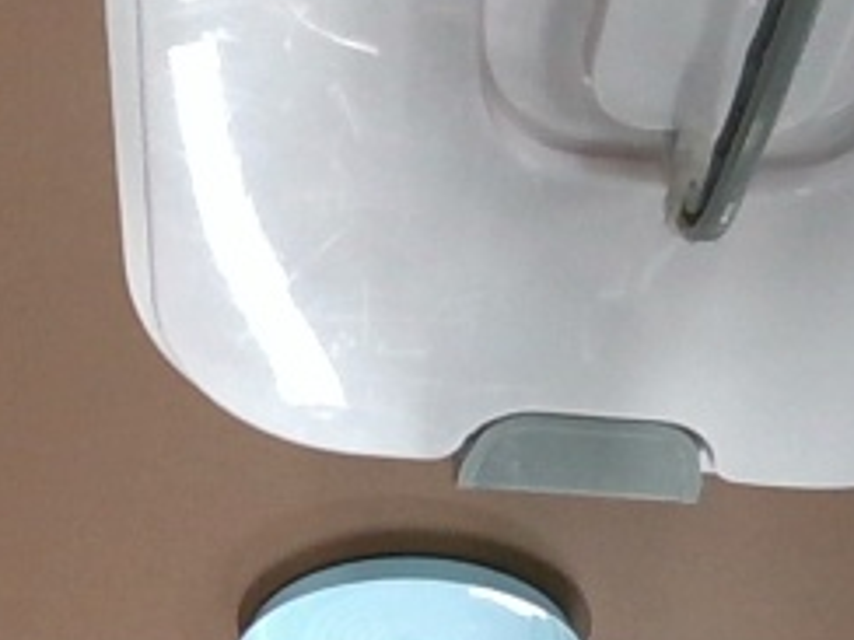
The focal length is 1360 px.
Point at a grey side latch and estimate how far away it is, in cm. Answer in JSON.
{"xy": [586, 456], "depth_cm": 34.8}
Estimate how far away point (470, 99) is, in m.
0.27
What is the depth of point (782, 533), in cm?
62.5
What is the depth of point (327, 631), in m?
0.68
